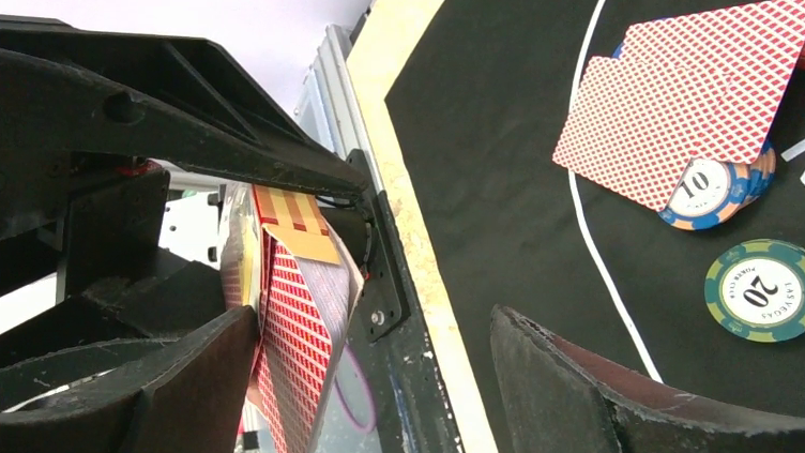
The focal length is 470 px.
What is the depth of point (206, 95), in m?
0.151
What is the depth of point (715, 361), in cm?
20.8
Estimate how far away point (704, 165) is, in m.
0.203
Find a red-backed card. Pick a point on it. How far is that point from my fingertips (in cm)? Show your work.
Where the fingertips would meet: at (371, 339), depth ≈ 14.8 cm
Red-backed card: at (641, 114), depth ≈ 23.2 cm
Ahead = object depth − fingertip depth = 23.2 − 14.8 = 8.4 cm
Right of the fingertips ≈ 13.5 cm
Down from the fingertips ≈ -9.8 cm
Straight-line distance = √(ahead² + right² + down²) = √(8.4² + 13.5² + (-9.8)²) = 18.7 cm
